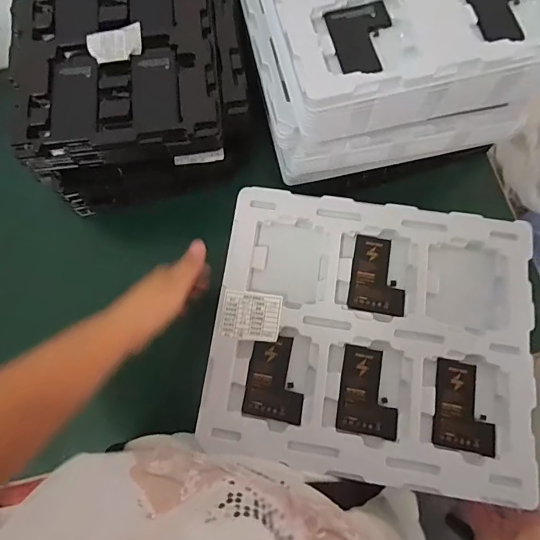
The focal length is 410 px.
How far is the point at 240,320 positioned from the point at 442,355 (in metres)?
0.205

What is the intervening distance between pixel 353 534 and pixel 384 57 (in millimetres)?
382

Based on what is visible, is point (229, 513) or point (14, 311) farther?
point (14, 311)

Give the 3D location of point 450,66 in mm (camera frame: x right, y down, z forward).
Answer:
(163, -184, 368)

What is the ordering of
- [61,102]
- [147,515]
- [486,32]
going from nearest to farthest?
[147,515], [486,32], [61,102]

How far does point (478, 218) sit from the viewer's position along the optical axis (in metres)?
0.441

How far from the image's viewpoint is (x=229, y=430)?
40.0 cm

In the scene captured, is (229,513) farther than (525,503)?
No

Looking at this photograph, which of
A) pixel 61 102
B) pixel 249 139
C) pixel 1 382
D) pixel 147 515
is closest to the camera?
pixel 147 515

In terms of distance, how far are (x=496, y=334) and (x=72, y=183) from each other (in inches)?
19.99

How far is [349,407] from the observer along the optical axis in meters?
0.407

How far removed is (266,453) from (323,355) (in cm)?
10.7

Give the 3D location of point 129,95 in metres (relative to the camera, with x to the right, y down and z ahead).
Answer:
(-0.153, -0.189, 0.440)

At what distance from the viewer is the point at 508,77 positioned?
0.401 m

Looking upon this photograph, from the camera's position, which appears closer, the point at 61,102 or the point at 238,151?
the point at 61,102

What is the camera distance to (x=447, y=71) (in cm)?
37.0

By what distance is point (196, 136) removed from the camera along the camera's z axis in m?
0.428

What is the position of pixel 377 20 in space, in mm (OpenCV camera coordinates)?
(102, -238, 388)

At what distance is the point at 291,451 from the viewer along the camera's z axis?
1.294ft

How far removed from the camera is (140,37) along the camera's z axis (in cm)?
45.4

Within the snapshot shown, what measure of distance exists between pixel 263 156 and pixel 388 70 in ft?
0.770

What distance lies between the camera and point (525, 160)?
882 millimetres

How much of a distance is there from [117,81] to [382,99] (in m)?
0.283
